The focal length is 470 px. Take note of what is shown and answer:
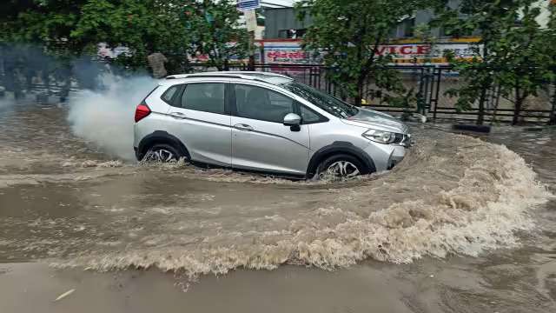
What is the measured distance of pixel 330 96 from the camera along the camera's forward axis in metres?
6.78

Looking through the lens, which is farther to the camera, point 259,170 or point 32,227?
point 259,170

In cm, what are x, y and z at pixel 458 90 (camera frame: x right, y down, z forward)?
(400, -145, 1034)

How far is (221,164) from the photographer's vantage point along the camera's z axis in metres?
6.24

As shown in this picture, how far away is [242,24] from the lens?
1202 centimetres

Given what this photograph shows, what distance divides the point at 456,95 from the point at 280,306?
28.4 feet

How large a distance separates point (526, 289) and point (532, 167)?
3.92 meters

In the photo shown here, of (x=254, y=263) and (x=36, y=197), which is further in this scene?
(x=36, y=197)

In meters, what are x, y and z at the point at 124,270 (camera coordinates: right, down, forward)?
(-1.16, 0.87, 3.53)

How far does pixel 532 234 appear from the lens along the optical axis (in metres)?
4.24

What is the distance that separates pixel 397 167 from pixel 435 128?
4.82 meters

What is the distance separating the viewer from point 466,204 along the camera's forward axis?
4543 mm

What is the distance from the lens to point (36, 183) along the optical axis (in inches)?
228

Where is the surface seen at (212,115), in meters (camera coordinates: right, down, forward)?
(-0.88, -0.55, 6.26)

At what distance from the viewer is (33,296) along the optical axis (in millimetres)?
3252

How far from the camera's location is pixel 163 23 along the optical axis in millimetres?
11195

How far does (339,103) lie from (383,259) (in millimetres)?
3317

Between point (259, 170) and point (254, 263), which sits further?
point (259, 170)

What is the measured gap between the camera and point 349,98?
421 inches

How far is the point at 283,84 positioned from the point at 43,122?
680 centimetres

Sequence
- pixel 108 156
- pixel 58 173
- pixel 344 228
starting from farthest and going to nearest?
1. pixel 108 156
2. pixel 58 173
3. pixel 344 228

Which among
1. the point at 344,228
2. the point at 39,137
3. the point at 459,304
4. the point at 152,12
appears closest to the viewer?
the point at 459,304

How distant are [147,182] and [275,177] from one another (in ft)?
5.30
